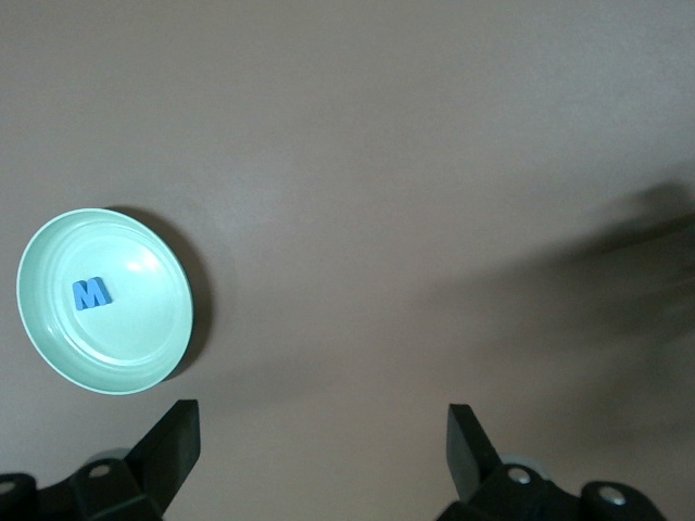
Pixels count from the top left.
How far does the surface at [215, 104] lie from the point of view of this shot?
Around 16.0 in
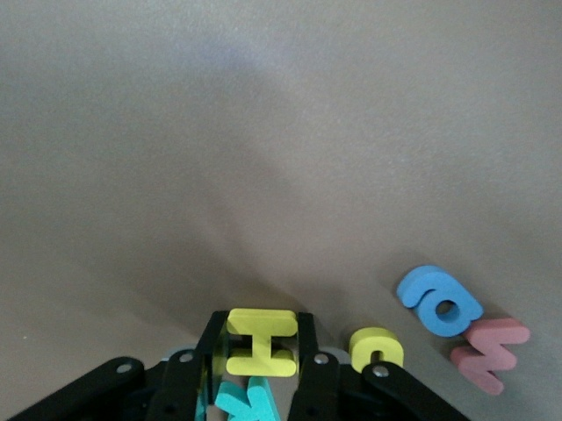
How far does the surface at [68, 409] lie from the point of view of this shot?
Around 3.5 in
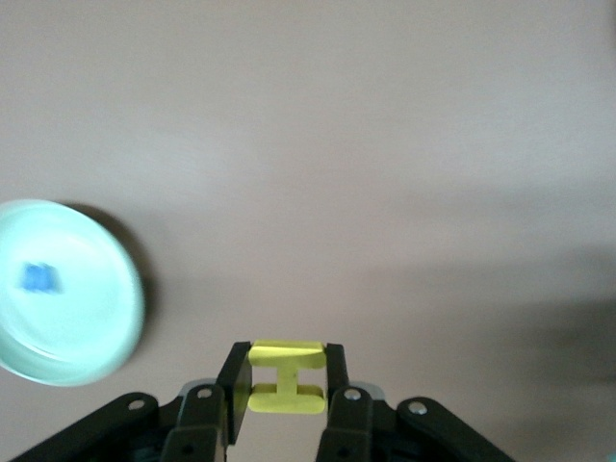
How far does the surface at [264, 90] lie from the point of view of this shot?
Around 14.6 in
